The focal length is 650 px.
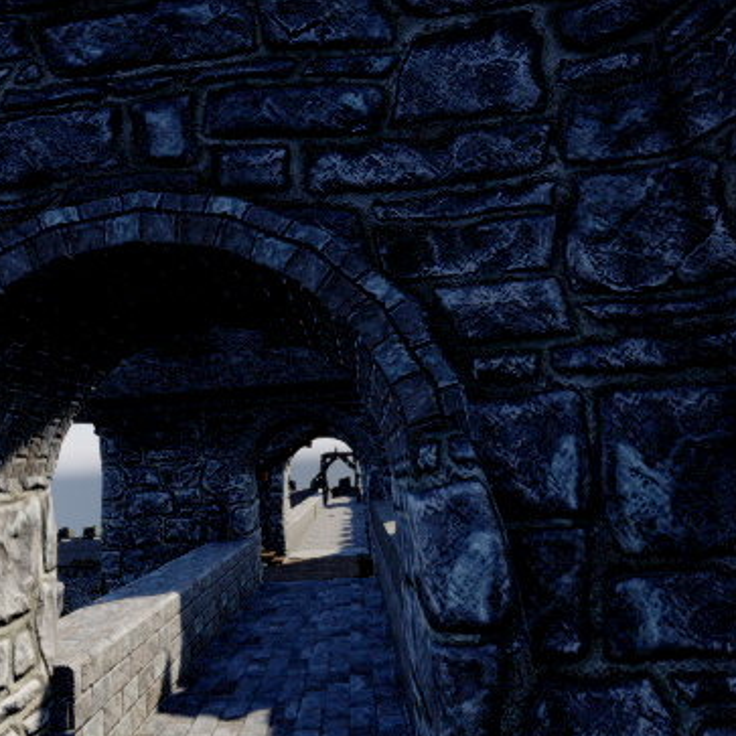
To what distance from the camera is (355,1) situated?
3.68 meters

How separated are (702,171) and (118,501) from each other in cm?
1425

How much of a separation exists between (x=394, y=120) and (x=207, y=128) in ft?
3.45

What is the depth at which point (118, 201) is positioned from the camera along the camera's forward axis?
11.0 ft

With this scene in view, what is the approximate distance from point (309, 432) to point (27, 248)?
13.5m

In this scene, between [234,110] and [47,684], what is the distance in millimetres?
4473

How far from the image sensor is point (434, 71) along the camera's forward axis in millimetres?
3627

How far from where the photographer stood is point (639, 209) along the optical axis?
138 inches

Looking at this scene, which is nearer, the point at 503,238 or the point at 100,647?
the point at 503,238

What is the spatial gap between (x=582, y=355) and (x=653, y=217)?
31.5 inches

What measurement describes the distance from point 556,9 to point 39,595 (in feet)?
17.5

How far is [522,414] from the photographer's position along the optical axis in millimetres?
3359

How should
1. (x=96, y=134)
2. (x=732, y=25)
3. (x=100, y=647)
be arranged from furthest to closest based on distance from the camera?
(x=100, y=647) → (x=96, y=134) → (x=732, y=25)

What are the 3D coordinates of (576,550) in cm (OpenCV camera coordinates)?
(96, 85, 327)

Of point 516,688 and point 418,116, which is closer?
point 516,688

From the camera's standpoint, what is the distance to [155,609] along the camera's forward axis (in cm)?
715

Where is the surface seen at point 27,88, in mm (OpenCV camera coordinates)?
(-2030, -1676, 3554)

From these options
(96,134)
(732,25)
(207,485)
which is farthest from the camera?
(207,485)

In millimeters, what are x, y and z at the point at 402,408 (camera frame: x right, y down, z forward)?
(152, 187, 3256)

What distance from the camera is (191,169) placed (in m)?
3.50

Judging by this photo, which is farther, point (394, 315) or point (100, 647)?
point (100, 647)

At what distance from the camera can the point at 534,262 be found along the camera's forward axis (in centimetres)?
348

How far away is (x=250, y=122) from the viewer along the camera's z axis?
3553mm
